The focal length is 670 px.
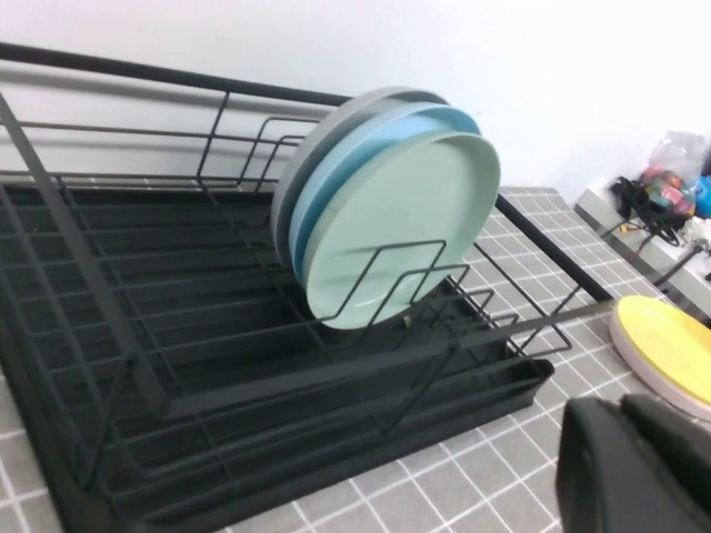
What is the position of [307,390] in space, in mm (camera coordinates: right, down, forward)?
(-32, 83, 483)

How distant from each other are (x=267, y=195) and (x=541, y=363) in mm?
311

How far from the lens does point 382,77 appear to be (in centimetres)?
67.7

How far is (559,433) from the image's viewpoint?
60.3cm

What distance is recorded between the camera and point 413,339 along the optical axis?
59.6cm

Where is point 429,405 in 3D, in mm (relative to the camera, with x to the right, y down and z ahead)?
(62, 103, 529)

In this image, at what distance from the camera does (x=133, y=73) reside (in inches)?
19.30

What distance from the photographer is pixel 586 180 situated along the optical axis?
115.2 cm

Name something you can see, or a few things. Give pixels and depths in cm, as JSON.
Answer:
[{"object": "mint-green plate", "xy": [406, 239], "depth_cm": 54.0}, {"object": "yellow plate", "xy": [666, 344], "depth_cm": 80.1}]

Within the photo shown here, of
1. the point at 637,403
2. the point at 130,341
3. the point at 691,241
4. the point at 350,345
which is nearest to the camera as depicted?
the point at 637,403

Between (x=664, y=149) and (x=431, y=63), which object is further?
(x=664, y=149)

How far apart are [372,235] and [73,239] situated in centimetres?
24.6

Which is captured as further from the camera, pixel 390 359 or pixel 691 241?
pixel 691 241

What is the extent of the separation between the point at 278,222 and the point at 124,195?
6.15 inches

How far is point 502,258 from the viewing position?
2.676 ft

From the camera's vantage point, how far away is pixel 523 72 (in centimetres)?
82.0

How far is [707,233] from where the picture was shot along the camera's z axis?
3.740 feet

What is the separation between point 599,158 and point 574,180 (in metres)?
0.05
